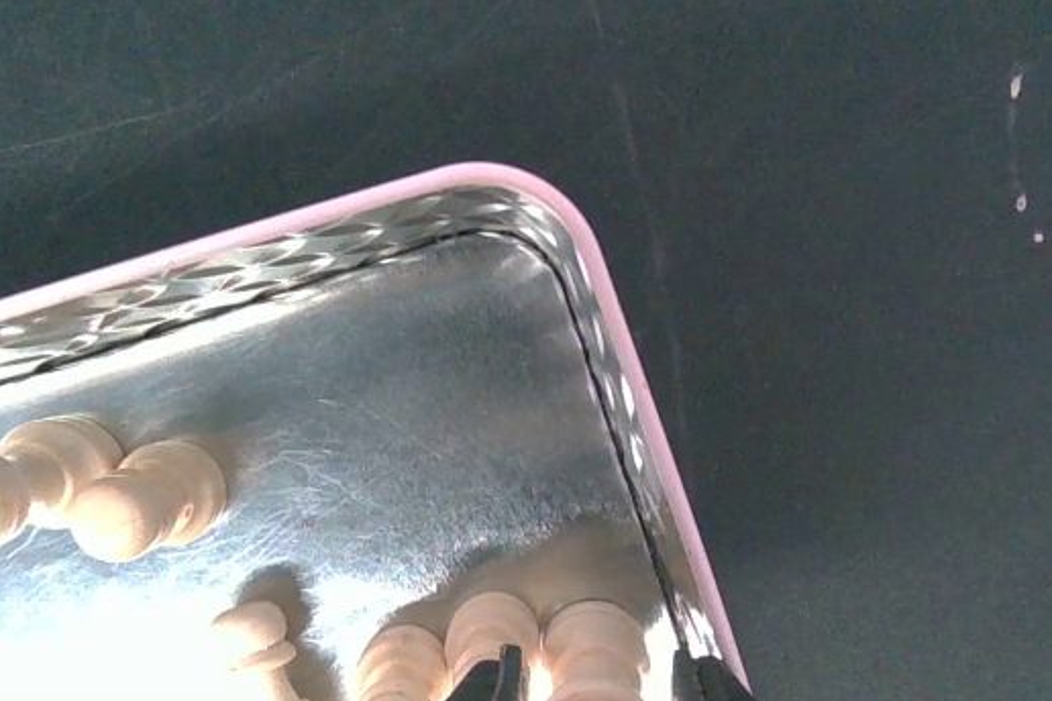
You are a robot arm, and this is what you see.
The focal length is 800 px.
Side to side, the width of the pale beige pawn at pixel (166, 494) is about 0.9 in.
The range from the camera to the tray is 5.1 in.
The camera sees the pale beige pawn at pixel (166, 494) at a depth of 4.4 in.
